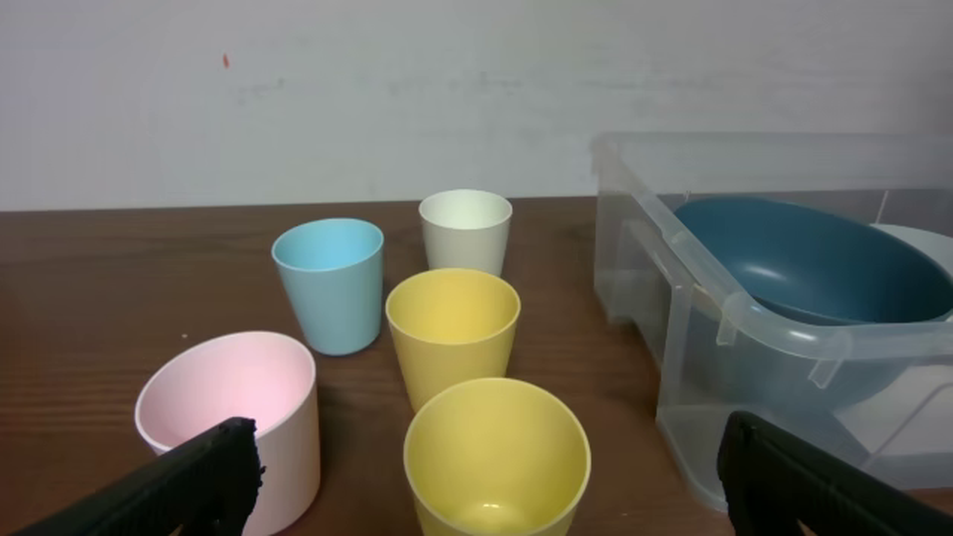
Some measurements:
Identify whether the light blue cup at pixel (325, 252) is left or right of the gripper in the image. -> left
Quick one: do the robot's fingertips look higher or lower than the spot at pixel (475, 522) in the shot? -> higher
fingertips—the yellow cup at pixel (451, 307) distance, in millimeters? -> 224 mm
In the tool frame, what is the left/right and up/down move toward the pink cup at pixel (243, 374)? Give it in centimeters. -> left: 12.6 cm; down: 9.3 cm
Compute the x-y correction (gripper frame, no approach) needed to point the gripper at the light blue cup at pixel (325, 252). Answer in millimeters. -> left: 116 mm; down: 77 mm
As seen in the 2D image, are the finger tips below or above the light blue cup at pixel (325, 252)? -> below
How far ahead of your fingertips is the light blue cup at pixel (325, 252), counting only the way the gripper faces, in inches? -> 10.3 in
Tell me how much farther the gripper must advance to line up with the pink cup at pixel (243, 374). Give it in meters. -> 0.136 m
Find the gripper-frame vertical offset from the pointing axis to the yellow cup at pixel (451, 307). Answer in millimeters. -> down: 90 mm
